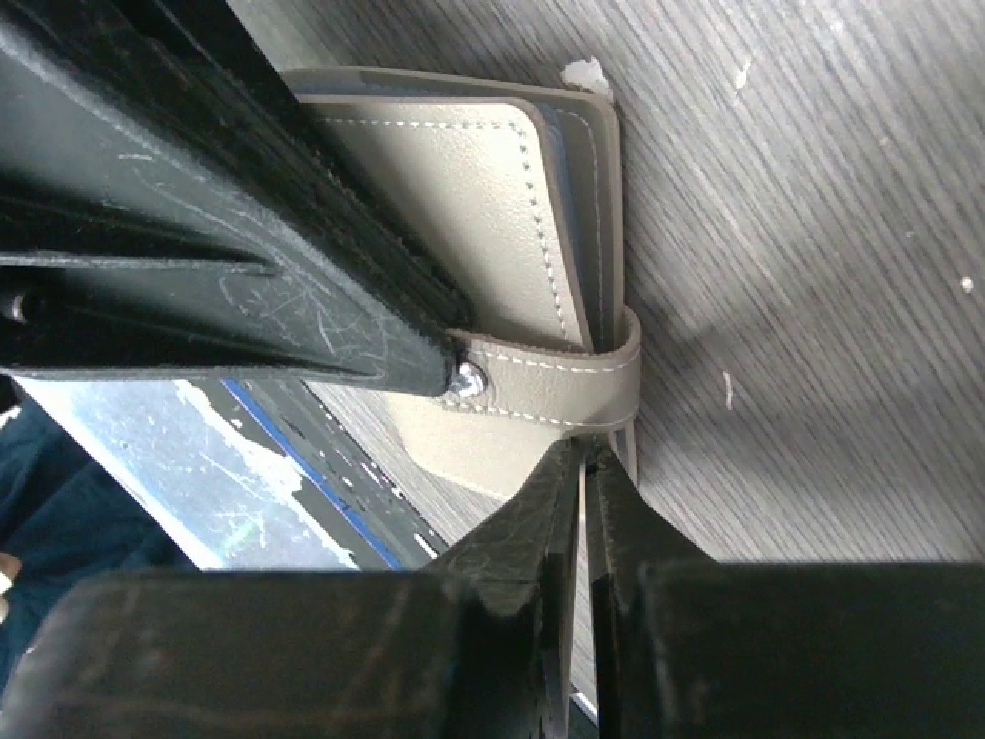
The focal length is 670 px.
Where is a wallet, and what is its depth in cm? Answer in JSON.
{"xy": [480, 157], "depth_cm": 10.5}
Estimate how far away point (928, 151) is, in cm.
8.9
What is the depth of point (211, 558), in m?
0.62
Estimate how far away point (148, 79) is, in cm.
8.9
